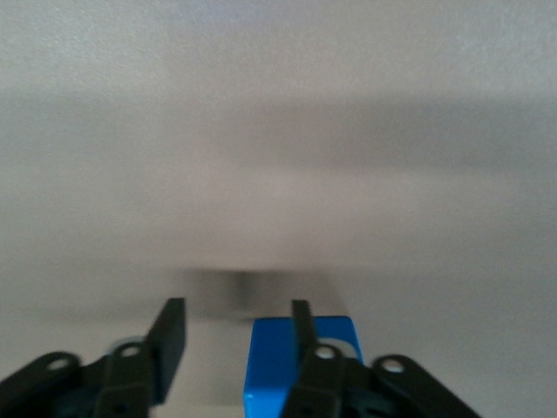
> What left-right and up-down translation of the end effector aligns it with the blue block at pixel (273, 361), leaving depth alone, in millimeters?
14 right, 17 down
